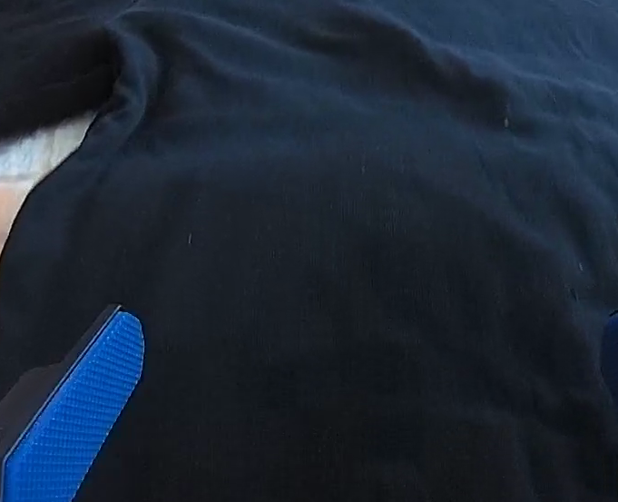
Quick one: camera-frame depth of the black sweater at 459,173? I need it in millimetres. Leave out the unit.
188
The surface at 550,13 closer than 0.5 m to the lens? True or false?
True.
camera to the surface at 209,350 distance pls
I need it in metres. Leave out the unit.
0.164
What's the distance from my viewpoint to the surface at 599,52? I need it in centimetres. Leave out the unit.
24.8
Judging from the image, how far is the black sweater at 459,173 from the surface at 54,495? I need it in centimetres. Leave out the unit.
15.9
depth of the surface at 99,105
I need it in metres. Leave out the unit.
0.239
